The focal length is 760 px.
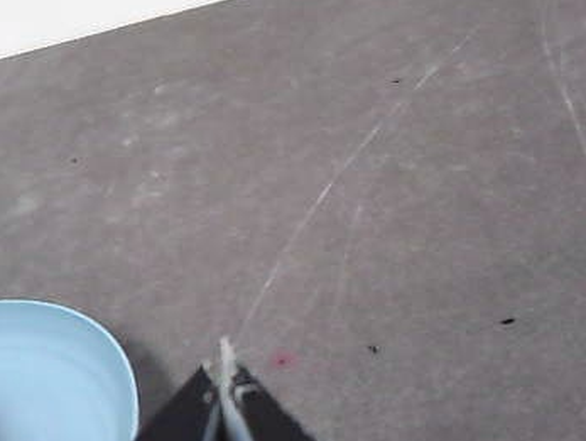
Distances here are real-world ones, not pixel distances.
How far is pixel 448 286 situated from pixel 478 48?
246 mm

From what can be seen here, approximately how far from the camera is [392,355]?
0.301 m

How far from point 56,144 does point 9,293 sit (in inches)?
7.05

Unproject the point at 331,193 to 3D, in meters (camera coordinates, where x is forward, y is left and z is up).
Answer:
(0.409, -0.021, 0.014)

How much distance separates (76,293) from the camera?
1.250ft

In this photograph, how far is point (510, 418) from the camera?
26.6 centimetres

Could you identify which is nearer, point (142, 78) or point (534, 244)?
point (534, 244)

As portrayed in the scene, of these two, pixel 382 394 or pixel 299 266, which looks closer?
pixel 382 394

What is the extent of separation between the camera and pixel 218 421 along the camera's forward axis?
108 mm

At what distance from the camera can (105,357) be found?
0.304 m

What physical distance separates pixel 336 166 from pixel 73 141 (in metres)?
0.216

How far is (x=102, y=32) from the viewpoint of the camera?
2.461 feet

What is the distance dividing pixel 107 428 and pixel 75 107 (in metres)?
0.368

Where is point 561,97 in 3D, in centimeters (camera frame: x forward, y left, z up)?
(44.1, -14.8, 6.8)

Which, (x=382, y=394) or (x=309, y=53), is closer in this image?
(x=382, y=394)

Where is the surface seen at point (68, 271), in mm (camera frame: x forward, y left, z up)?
(400, 121, -27)

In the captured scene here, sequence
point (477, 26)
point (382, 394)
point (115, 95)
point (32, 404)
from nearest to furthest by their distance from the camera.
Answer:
point (382, 394) < point (32, 404) < point (477, 26) < point (115, 95)

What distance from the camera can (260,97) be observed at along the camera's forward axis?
1.751 feet

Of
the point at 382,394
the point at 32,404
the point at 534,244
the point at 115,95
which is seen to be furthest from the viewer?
the point at 115,95

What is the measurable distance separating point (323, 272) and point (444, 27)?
28.0 cm

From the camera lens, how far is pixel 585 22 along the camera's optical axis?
1.689ft

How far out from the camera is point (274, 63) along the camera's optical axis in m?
0.580

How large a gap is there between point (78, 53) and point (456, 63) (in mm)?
375
